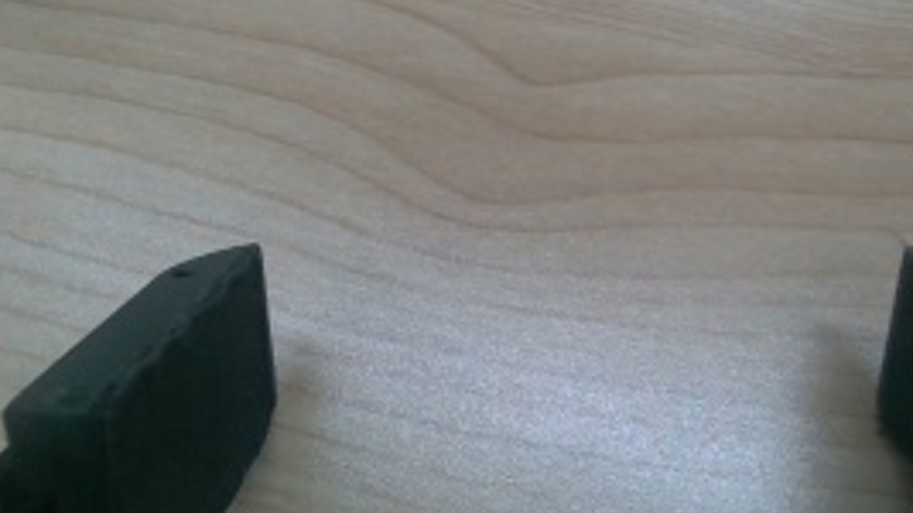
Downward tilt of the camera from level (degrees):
63
